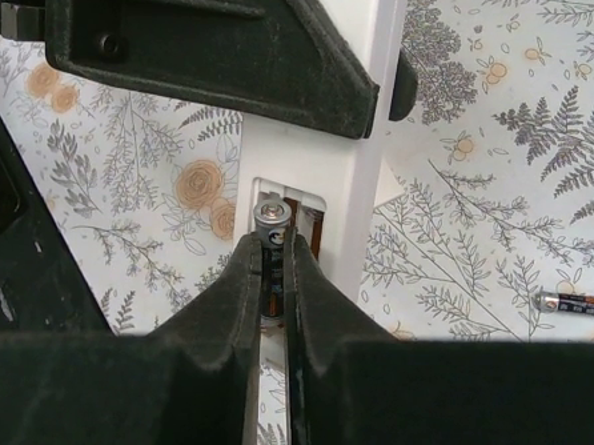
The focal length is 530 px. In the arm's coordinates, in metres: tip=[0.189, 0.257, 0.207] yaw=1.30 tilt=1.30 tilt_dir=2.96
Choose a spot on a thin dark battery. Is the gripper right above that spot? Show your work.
Thin dark battery: pixel (272, 213)
Spot straight below the gripper: (275, 246)
Error right in the picture ≈ 0.003 m
Error up in the picture ≈ 0.006 m
Picture right, in the arm's axes = (cos(yaw), sin(yaw)) = (cos(1.30), sin(1.30)) = (0.267, 0.964)
Picture up, in the arm's axes = (-sin(yaw), cos(yaw)) = (-0.964, 0.267)
Move = error right * picture right + error up * picture up = 0.003 * (0.267, 0.964) + 0.006 * (-0.964, 0.267) = (-0.005, 0.004) m
Goal = tip + move = (0.189, 0.257) + (-0.005, 0.004) = (0.184, 0.261) m
Length of the move = sqrt((-0.005)^2 + 0.004^2) = 0.006 m
Lined up (within 0.02 m)? 0.006 < 0.02, so yes
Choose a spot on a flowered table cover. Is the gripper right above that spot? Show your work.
Flowered table cover: pixel (548, 156)
Spot straight below the gripper: (275, 246)
Error right in the picture ≈ 0.111 m
Error up in the picture ≈ 0.101 m
Picture right, in the arm's axes = (cos(yaw), sin(yaw)) = (cos(1.30), sin(1.30)) = (0.267, 0.964)
Picture up, in the arm's axes = (-sin(yaw), cos(yaw)) = (-0.964, 0.267)
Move = error right * picture right + error up * picture up = 0.111 * (0.267, 0.964) + 0.101 * (-0.964, 0.267) = (-0.068, 0.134) m
Goal = tip + move = (0.189, 0.257) + (-0.068, 0.134) = (0.121, 0.391) m
Length of the move = sqrt((-0.068)^2 + 0.134^2) = 0.150 m
Lined up (within 0.02 m)? 0.150 >= 0.02, so no
